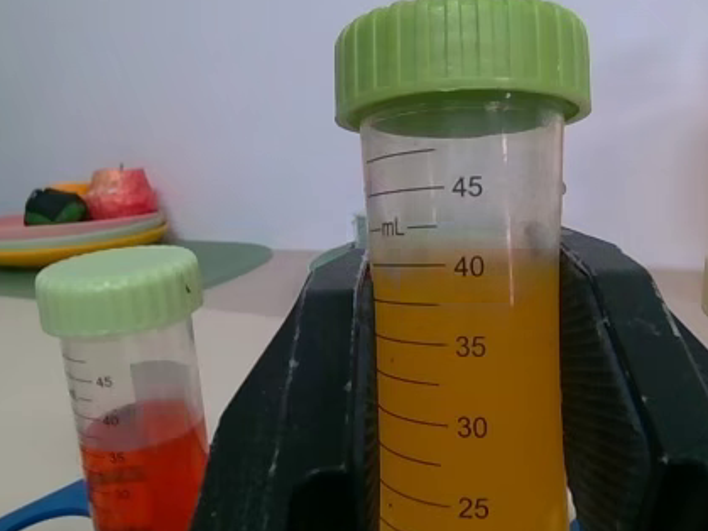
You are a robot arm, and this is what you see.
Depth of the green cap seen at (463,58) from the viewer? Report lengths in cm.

7.3

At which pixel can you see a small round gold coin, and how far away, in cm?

small round gold coin not found

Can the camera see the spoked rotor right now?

no

